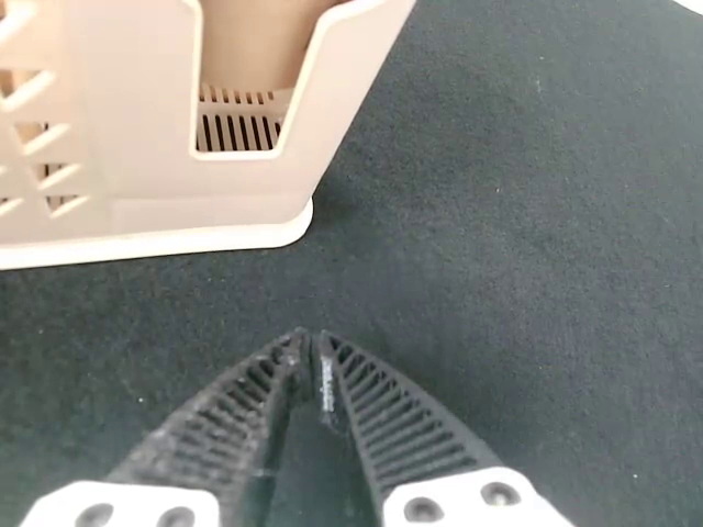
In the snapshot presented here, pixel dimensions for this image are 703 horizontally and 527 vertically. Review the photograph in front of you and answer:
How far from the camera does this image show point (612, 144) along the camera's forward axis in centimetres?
24.7

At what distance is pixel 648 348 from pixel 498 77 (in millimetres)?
140

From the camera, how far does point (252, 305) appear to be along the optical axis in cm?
16.9

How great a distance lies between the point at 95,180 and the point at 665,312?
22.7 cm

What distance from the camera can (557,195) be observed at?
225 millimetres

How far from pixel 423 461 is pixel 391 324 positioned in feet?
0.318

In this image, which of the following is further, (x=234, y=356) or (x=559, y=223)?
(x=559, y=223)

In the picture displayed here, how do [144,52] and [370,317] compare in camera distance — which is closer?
[144,52]

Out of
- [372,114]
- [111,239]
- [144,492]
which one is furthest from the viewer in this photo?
[372,114]

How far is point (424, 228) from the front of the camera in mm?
199

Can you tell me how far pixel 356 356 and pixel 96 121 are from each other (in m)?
0.076

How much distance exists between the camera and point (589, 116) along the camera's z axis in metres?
0.249

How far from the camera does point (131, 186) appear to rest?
132mm

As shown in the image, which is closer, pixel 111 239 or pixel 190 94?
pixel 190 94

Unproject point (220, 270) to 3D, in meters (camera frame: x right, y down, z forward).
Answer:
(-0.043, 0.005, 0.170)

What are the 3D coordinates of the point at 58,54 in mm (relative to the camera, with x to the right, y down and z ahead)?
(-52, -36, 90)

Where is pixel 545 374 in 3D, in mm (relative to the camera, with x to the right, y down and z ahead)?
(77, 46, 193)

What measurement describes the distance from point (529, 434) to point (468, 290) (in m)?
0.056

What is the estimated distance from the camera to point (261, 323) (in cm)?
16.8

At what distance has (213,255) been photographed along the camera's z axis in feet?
0.561

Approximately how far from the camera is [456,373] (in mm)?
182

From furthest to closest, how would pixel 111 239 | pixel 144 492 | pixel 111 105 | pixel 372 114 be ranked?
1. pixel 372 114
2. pixel 111 239
3. pixel 111 105
4. pixel 144 492

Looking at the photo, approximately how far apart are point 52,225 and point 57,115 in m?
0.048
